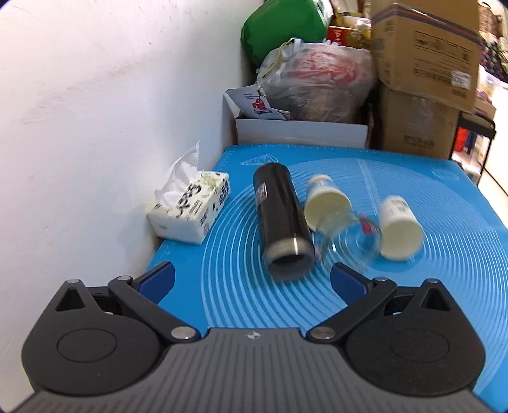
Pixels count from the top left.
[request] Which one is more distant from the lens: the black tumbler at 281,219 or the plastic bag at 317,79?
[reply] plastic bag
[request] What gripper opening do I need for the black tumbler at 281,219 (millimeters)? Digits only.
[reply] 60
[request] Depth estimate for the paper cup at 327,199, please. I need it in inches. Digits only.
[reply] 12.8
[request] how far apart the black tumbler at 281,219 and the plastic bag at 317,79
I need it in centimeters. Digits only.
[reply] 49.7
